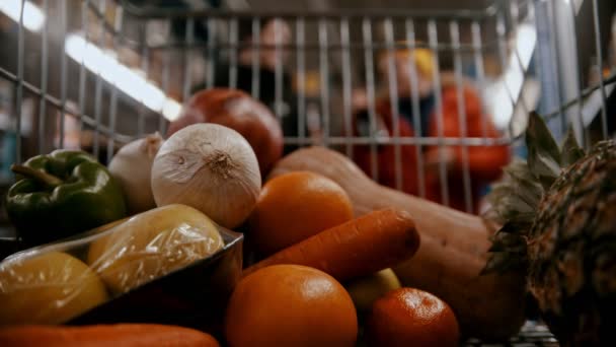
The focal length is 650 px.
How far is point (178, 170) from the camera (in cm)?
46.8
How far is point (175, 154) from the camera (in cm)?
47.3
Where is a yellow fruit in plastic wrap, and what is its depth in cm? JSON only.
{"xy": [153, 246], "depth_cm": 38.4}
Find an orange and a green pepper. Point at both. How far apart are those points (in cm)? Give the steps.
Orange: pixel (297, 210), depth ≈ 51.2 cm
Green pepper: pixel (62, 196), depth ≈ 48.1 cm
Gap across the image ≈ 17.3 cm
Depth gap = 51.2 - 48.1 = 3.1 cm
Straight-line distance = sqrt(gap across the image^2 + depth gap^2) = sqrt(17.3^2 + 3.1^2) = 17.6 cm
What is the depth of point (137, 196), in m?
0.54
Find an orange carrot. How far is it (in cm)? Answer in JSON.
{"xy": [354, 246], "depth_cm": 48.7}
